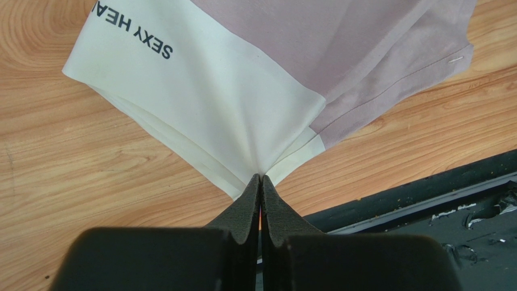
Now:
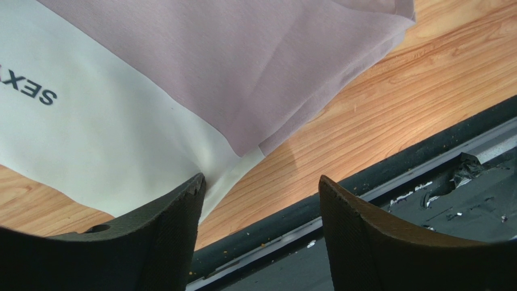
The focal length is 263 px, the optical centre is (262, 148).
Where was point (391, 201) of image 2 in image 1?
[433, 216]
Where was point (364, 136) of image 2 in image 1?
[414, 152]
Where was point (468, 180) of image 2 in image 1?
[514, 208]
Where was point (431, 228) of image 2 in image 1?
[471, 249]
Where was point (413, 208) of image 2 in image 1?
[454, 226]
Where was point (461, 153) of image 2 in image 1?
[509, 181]
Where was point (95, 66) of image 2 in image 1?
[211, 73]
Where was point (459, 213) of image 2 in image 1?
[501, 240]
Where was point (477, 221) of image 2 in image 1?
out of view
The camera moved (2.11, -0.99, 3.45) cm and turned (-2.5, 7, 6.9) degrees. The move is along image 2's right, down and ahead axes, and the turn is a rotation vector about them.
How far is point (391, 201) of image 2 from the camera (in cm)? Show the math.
In image 1: (433, 216)
Lens distortion: small
Without the rotation = (433, 216) rotated by (2.5, -7, -6.9) degrees = (395, 182)
Disparity in y = 182 - 201 = -19 px
Pixels from centre = 182 - 148 = 34 px
Depth = (focal length * move down - pixels from centre * move ahead) / disparity = (263 * (-0.99) - 34 * 3.45) / (-19) = (-260.37 - 117.3) / (-19) = -377.67 / (-19) = 19.9 cm
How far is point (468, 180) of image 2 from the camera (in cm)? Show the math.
In image 1: (514, 208)
Lens distortion: small
Without the rotation = (514, 208) rotated by (2.5, -7, -6.9) degrees = (461, 165)
Disparity in y = 165 - 180 = -15 px
Pixels from centre = 165 - 148 = 17 px
Depth = (focal length * move down - pixels from centre * move ahead) / disparity = (263 * (-0.99) - 17 * 3.45) / (-15) = (-260.37 - 58.65) / (-15) = -319.02 / (-15) = 21.3 cm
